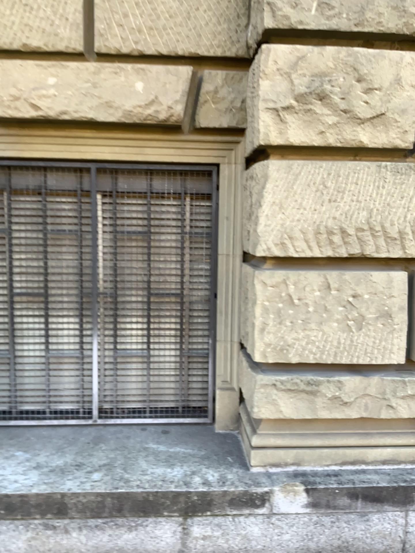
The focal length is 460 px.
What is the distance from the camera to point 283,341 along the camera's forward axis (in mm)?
2189

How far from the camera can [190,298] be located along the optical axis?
277 centimetres

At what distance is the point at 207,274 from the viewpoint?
275cm

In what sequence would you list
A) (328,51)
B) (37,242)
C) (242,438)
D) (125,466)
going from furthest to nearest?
(37,242), (242,438), (125,466), (328,51)

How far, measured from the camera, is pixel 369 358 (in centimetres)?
224

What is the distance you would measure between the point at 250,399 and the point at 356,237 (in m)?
0.97

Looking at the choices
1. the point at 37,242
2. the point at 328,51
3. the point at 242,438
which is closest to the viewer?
the point at 328,51

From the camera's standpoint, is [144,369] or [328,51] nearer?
[328,51]

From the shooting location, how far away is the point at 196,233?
272 cm

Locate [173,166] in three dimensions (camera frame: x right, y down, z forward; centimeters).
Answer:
(-19, -59, 263)

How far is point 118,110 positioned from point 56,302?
3.82 feet

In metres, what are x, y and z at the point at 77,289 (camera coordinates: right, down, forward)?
(-0.76, 0.11, 2.74)

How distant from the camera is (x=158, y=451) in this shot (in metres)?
2.43

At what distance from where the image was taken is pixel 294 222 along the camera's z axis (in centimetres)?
214

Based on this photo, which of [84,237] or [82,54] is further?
[84,237]

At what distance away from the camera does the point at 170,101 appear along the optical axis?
2.37m

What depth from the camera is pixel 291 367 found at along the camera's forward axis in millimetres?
2230

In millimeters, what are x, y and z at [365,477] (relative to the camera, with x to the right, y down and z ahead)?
(762, 995, 2221)

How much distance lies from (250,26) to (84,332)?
194 cm

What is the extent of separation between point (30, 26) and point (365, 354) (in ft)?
7.73

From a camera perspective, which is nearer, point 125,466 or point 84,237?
point 125,466

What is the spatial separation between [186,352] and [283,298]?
877 millimetres

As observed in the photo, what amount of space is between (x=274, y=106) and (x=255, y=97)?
0.35 ft
